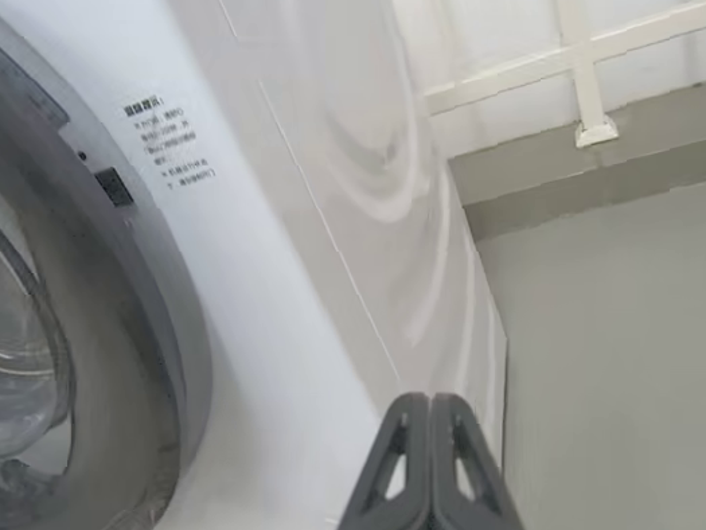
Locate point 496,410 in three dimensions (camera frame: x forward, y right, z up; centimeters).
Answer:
(69.3, 15.4, -15.6)

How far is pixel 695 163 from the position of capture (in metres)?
0.980

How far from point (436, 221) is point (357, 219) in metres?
0.210

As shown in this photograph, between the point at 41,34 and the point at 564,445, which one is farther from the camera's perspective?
the point at 564,445

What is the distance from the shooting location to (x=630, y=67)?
44.07 inches

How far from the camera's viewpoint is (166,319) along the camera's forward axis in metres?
0.363

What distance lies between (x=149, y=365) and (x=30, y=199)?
0.331 ft

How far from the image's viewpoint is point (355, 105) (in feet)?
1.649

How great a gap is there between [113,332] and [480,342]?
436mm

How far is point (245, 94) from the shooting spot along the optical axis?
355 mm

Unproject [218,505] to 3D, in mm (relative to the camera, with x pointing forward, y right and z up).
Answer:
(487, -97, -176)

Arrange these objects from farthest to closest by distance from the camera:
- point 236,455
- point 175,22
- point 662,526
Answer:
point 662,526
point 236,455
point 175,22

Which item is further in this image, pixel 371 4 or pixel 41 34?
pixel 371 4

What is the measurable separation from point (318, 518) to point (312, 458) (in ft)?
0.205

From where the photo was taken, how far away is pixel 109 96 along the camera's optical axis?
0.339m

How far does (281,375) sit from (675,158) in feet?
2.677

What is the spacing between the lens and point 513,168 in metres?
1.133

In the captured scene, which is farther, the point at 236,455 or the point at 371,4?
the point at 371,4

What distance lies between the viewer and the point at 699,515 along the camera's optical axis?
0.531 meters

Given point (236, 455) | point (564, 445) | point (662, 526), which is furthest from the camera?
point (564, 445)

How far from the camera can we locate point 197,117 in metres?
0.335

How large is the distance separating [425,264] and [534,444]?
25.0cm

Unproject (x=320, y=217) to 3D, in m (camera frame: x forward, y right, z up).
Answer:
(0.398, -0.018, 0.027)
